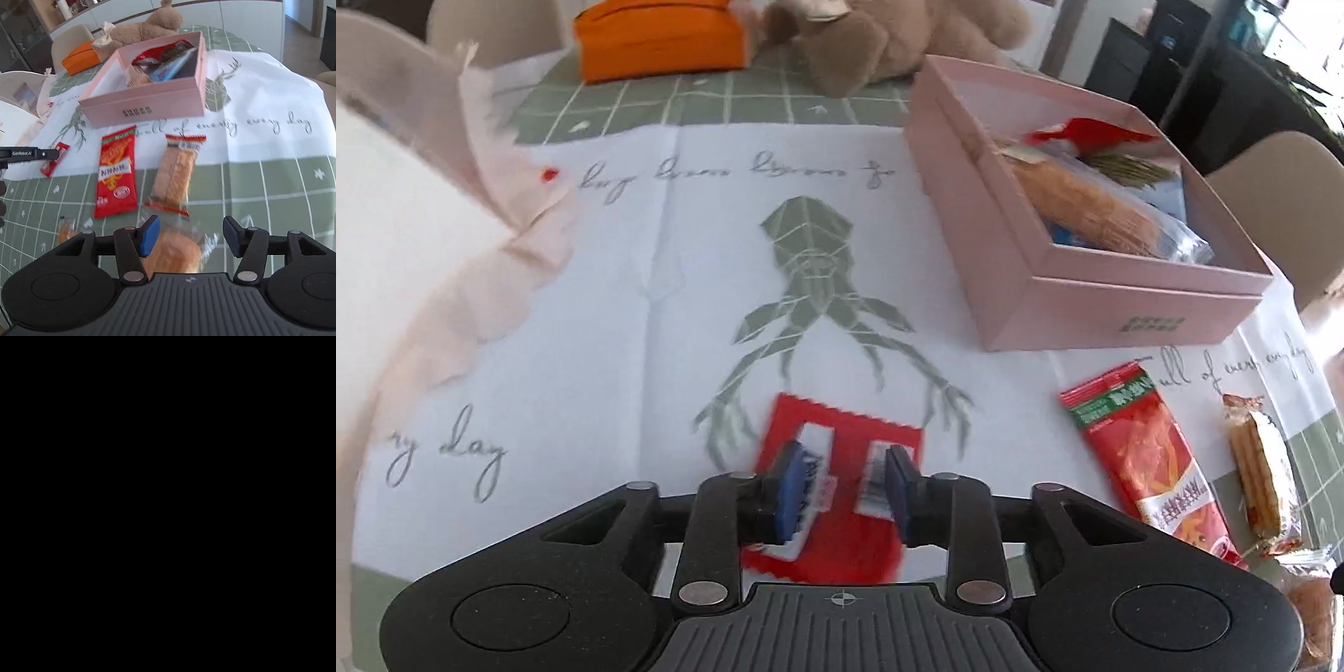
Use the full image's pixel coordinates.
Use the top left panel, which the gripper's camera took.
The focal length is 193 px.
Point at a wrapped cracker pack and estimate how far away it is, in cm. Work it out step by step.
Pixel: (175, 173)
Edge pixels: (158, 166), (192, 174)
Apparent size = √((192 - 158)² + (174 - 166)²) = 35 px
Actual size ≈ 4.1 cm
Distance = focal length · actual size / apparent size = 193 · 4.1 / 35 = 22.6 cm
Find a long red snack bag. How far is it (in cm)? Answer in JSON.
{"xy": [117, 173], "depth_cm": 24.2}
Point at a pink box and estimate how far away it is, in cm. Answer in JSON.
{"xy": [147, 103], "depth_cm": 25.9}
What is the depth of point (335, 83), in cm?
69.7
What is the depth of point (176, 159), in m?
0.226
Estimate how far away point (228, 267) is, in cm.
17.2
